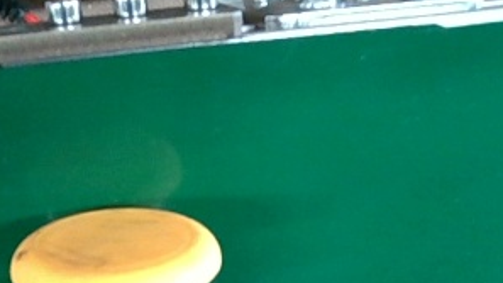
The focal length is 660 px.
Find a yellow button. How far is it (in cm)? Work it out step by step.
Pixel: (109, 263)
Endpoints: (12, 265), (219, 265)
Size in the image = 219 - 12 = 207 px
Physical size: about 3.8 cm
Distance from the camera = focal length * physical size / size in the image = 660 * 3.8 / 207 = 12.1 cm
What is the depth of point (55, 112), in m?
0.13
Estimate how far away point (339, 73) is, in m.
0.14
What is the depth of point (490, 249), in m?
0.16
